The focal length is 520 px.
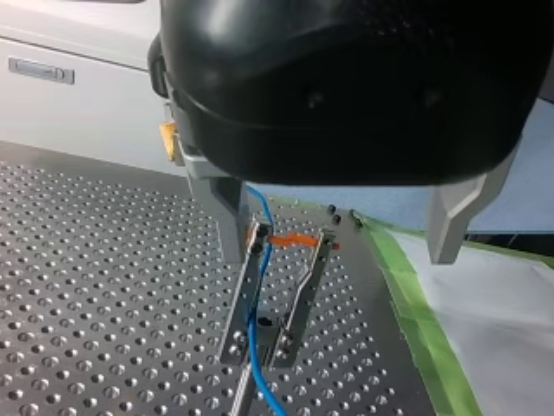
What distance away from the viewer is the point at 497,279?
62.8 centimetres

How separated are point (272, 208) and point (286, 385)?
310 millimetres

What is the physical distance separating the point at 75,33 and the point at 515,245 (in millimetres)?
915

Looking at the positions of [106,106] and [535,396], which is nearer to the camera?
[535,396]

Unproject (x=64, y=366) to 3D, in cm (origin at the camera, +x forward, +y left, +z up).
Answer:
(32.8, 13.0, -9.8)

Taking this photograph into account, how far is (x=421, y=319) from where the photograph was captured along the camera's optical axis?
0.485 m

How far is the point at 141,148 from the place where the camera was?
1.112 metres

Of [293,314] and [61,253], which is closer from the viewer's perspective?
[293,314]

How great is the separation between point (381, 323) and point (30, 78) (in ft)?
2.861

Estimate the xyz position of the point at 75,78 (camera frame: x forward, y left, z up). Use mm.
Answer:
(1041, 387, 247)

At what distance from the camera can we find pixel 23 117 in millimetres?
1061

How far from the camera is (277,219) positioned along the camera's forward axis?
2.020ft

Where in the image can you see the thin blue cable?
[253,333]

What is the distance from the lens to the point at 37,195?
527 mm

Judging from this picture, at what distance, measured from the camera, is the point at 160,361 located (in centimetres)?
35.2

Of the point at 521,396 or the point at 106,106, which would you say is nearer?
the point at 521,396

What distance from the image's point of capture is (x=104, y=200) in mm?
553

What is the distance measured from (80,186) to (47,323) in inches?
9.32

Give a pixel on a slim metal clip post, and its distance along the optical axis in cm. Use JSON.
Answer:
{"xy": [236, 319], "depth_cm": 20.2}
